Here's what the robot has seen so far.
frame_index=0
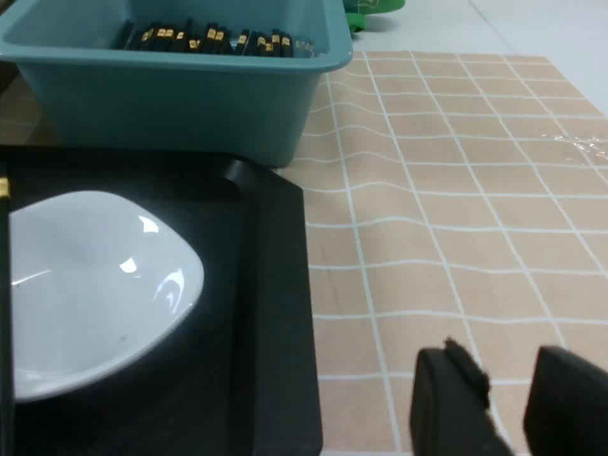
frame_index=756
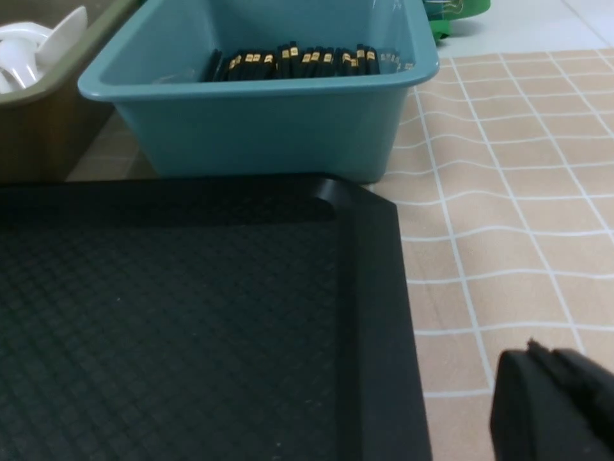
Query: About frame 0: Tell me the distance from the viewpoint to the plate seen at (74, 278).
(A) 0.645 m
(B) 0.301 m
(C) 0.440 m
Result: (B) 0.301 m
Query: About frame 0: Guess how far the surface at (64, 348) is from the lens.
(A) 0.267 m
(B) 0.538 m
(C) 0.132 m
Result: (A) 0.267 m
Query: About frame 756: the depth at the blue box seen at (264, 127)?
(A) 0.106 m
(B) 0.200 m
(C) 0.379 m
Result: (C) 0.379 m
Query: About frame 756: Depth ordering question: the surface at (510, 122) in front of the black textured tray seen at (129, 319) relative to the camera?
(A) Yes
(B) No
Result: (B) No
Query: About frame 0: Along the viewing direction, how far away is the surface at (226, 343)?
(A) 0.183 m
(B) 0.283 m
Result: (B) 0.283 m
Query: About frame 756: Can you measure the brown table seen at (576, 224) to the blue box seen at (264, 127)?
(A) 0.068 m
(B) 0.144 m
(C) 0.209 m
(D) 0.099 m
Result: (C) 0.209 m
